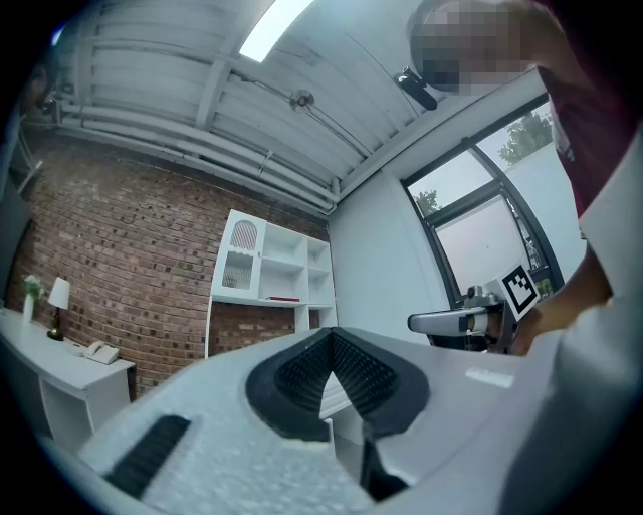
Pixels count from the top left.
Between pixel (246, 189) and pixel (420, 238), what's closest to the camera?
pixel (420, 238)
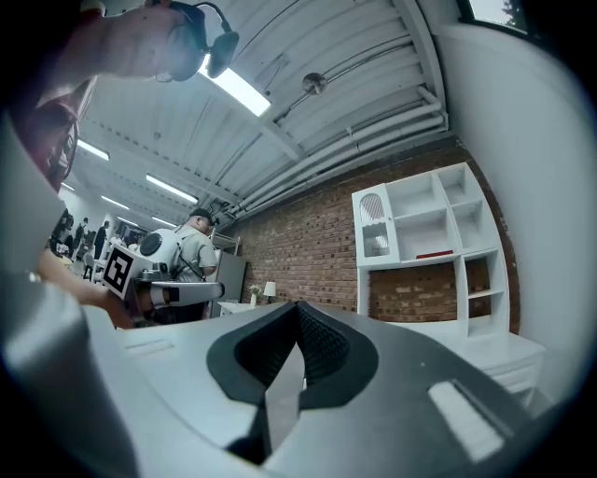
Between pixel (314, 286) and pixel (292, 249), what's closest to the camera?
pixel (314, 286)
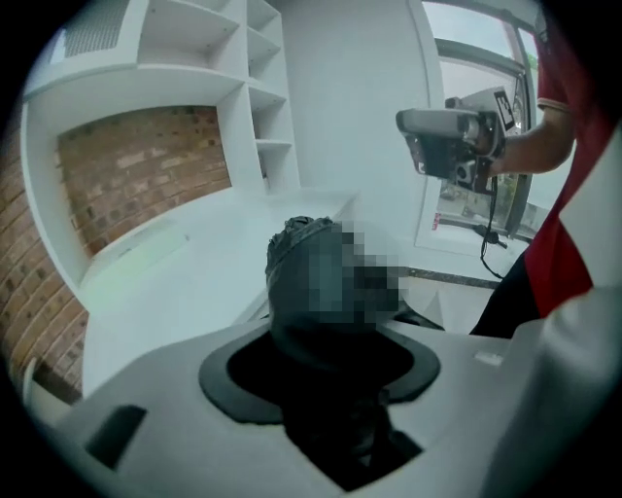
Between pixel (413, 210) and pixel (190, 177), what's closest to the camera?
pixel (190, 177)
